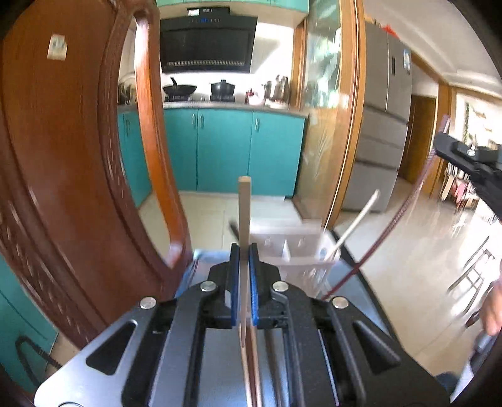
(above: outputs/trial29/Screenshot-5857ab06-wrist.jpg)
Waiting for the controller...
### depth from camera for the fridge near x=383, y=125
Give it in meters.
approx. 1.22 m

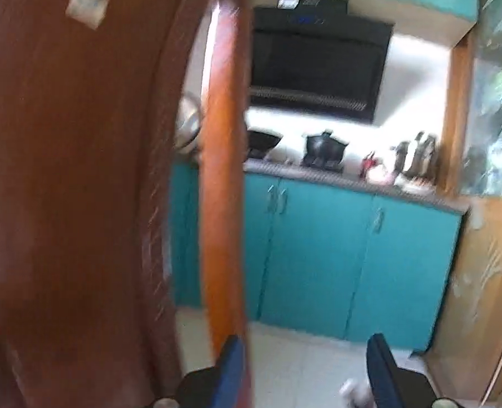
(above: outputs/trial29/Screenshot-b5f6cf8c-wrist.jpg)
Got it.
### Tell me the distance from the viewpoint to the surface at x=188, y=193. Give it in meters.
approx. 1.50 m

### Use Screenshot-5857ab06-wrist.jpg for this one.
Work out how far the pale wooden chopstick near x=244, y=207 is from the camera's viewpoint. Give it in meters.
approx. 0.10 m

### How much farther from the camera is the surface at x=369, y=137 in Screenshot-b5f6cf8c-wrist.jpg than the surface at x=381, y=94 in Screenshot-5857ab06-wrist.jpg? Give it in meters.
0.68 m

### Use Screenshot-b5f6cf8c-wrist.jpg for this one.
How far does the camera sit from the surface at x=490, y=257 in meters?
approx. 0.96 m

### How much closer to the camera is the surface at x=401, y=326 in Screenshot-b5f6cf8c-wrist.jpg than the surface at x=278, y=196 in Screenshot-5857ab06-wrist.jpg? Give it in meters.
0.36 m

